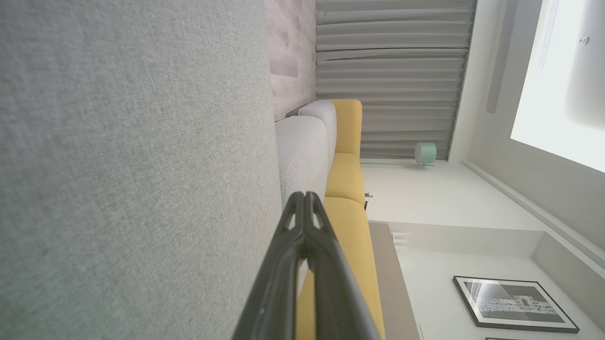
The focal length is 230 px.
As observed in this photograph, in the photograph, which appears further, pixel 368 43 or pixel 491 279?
pixel 368 43

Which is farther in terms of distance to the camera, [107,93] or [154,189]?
[154,189]

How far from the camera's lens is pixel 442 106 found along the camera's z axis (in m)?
3.42

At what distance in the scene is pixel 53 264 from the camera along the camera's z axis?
0.285ft

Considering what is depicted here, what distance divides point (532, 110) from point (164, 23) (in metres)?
3.54

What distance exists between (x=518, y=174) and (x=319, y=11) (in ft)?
10.53

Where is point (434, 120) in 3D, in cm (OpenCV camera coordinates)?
(197.7, -74.5, 349.3)

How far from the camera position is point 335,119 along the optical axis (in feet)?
7.90

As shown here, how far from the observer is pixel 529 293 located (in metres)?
1.53

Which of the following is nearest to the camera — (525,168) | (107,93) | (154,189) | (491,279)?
(107,93)

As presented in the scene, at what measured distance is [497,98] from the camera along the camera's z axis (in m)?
2.98

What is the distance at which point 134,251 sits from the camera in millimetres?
122

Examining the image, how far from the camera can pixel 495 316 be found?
1378 mm

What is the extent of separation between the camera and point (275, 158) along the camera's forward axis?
399 millimetres

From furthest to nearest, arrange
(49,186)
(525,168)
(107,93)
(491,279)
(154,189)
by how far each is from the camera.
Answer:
(525,168) > (491,279) > (154,189) > (107,93) > (49,186)

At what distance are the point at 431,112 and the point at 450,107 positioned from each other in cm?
26.2

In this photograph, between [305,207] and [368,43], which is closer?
[305,207]

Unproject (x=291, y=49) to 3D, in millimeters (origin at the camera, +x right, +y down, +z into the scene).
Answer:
(-92, -1014, 1994)

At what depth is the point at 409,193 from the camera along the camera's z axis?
8.327 feet

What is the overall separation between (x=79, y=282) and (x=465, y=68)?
4.16 m

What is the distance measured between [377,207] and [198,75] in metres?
2.27

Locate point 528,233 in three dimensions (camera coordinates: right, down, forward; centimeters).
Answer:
(187.9, 52.3, 183.8)

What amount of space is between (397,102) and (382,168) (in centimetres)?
101.9
